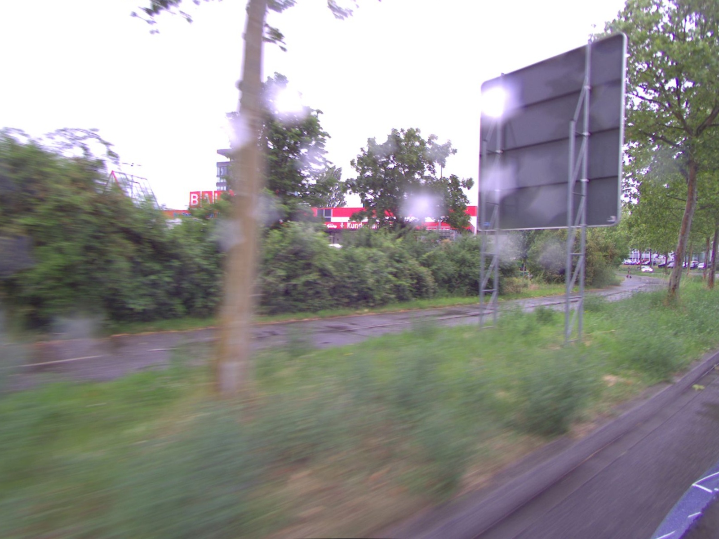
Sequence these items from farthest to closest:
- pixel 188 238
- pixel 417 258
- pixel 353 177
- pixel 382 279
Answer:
pixel 353 177 → pixel 417 258 → pixel 382 279 → pixel 188 238

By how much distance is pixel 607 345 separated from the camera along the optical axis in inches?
281

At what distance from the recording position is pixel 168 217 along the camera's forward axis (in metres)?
11.0

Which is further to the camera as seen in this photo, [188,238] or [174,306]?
[188,238]

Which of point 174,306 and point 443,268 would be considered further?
point 443,268

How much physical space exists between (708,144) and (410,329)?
1163 centimetres

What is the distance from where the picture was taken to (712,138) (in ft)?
43.2

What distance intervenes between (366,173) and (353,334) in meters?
15.8

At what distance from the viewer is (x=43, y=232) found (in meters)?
8.01

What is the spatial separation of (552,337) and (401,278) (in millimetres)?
7551

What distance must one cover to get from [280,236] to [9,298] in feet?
21.1

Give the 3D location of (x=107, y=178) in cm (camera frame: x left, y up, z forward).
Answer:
(581, 203, 1014)

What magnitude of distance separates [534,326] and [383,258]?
7.18m

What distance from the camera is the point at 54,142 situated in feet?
30.4

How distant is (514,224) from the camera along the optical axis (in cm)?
910

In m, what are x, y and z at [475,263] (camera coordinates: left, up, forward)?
(-4.92, 0.24, 19.03)

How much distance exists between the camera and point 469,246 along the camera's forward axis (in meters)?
19.7

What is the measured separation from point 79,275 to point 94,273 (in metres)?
0.24

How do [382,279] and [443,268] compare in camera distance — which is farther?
[443,268]

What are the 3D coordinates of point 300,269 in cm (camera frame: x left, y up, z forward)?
(162, -1, 1224)

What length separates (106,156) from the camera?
9.29 m

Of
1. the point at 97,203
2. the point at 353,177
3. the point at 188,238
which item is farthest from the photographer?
the point at 353,177

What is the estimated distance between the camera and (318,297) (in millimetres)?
12494
